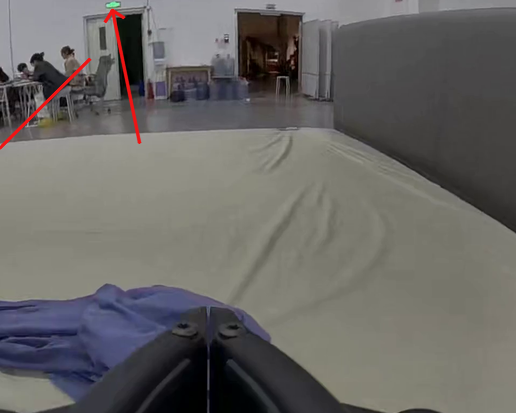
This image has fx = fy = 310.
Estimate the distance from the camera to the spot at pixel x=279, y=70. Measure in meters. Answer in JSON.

{"answer_m": 7.48}

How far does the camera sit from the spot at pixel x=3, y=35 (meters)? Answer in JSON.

{"answer_m": 4.65}

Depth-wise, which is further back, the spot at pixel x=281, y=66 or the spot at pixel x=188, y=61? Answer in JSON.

{"answer": "spot at pixel x=281, y=66"}

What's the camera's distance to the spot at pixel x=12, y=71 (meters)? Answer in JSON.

{"answer_m": 5.12}

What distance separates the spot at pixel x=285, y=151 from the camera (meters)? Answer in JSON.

{"answer_m": 1.09}

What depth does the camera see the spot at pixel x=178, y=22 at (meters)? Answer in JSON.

{"answer_m": 5.83}

